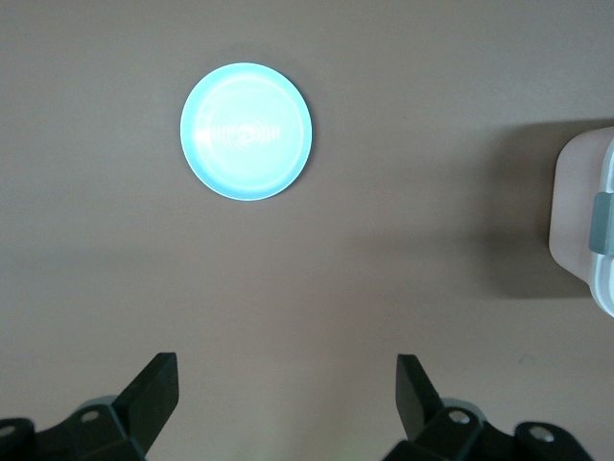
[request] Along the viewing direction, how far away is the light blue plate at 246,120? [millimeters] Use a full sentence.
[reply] The distance between the lens and the light blue plate at 246,120 is 521 mm.
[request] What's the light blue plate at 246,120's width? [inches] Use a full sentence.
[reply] To fit around the light blue plate at 246,120, the fingers should spread 7.2 in.
